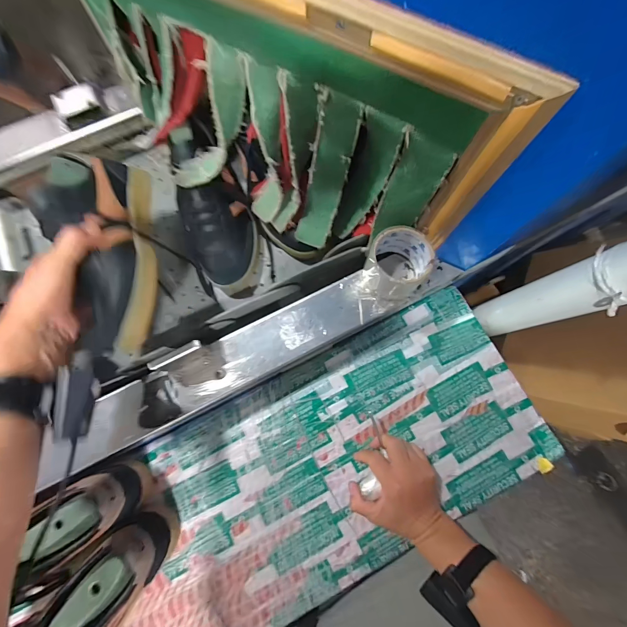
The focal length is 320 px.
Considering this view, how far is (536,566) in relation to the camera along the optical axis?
1.09 meters

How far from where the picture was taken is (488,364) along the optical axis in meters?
0.55

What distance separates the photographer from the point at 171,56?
15.73 inches

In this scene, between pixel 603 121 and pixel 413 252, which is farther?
pixel 413 252

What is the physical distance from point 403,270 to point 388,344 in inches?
5.07

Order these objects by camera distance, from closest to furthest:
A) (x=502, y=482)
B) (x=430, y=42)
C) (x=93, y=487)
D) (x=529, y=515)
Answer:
(x=430, y=42)
(x=93, y=487)
(x=502, y=482)
(x=529, y=515)

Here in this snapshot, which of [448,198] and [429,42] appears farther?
[448,198]

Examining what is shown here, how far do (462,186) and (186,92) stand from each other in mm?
384

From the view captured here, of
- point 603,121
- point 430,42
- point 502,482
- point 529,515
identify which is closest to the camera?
point 430,42

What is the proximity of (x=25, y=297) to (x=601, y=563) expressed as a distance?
1724 millimetres

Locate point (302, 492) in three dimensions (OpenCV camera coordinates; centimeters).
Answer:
(-1.7, 27.7, 50.1)

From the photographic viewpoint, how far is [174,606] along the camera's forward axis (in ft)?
1.52

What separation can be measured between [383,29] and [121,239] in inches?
13.18

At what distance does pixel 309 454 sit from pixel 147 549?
24.0cm

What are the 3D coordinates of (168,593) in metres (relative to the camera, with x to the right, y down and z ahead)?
(-0.210, 0.404, 0.467)

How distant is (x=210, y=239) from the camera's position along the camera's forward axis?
493 mm

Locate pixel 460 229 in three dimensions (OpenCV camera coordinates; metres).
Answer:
(0.222, -0.127, 0.488)

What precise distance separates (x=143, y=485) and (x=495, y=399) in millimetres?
566

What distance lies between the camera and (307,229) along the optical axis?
49.1cm

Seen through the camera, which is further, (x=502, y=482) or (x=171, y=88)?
(x=502, y=482)

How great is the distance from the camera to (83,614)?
0.36m

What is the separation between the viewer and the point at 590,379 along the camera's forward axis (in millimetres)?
597

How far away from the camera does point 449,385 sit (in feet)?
1.76
